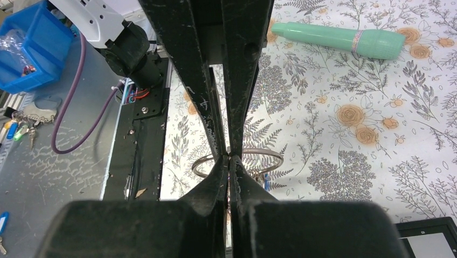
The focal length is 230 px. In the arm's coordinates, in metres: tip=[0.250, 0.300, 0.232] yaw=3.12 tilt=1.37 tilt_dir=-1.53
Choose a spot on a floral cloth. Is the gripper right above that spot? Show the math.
Floral cloth: at (353, 113)
Going straight down, the gripper lands at: (276, 213)
Error right in the picture ≈ 0.135 m
Error up in the picture ≈ 0.145 m
Picture right, in the arm's axes = (cos(yaw), sin(yaw)) = (cos(3.12), sin(3.12)) = (-1.000, 0.022)
Picture up, in the arm's axes = (-sin(yaw), cos(yaw)) = (-0.022, -1.000)
Move = error right · picture right + error up · picture up = 0.135 · (-1.000, 0.022) + 0.145 · (-0.022, -1.000) = (-0.138, -0.142) m
New position = tip + move = (0.250, 0.300) + (-0.138, -0.142) = (0.112, 0.158) m
Distance to move = √((-0.138)² + (-0.142)²) = 0.198 m
Lined up (within 0.02 m)? 0.198 ≥ 0.02, so no
